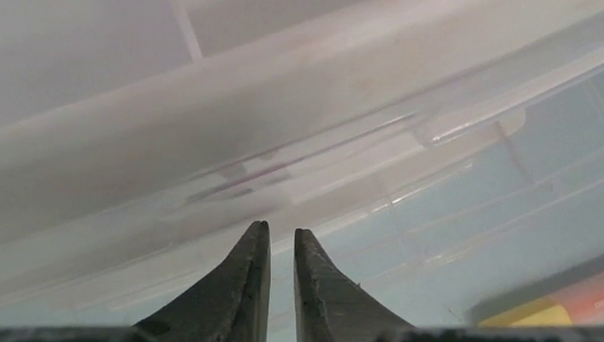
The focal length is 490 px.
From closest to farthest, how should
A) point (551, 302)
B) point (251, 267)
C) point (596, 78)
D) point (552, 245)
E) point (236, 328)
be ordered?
point (236, 328), point (251, 267), point (551, 302), point (552, 245), point (596, 78)

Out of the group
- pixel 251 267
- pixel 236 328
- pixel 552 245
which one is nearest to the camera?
pixel 236 328

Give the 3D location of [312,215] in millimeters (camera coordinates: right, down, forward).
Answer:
(5, 25, 278)

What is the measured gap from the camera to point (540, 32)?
0.091 metres

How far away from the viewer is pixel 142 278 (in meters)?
0.272

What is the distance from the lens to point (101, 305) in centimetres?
27.0

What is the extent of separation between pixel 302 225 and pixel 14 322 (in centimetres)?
17.1

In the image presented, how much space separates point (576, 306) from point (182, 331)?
0.254 metres

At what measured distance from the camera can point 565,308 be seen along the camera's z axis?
262 mm

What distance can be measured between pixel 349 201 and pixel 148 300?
0.128 meters

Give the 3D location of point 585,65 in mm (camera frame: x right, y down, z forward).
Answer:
(92, -34, 162)

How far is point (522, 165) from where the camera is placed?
29.8 cm

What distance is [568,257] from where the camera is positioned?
0.284m

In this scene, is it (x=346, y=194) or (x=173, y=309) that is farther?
(x=346, y=194)

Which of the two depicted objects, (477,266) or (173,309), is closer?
(173,309)

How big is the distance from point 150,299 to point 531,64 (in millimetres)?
223

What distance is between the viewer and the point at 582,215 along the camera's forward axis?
291 mm

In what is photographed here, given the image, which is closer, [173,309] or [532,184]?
[173,309]

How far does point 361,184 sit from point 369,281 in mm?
55

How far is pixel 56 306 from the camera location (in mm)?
268

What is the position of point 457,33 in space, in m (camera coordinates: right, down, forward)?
(0.024, -0.021, 0.078)

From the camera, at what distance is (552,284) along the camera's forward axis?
280 millimetres
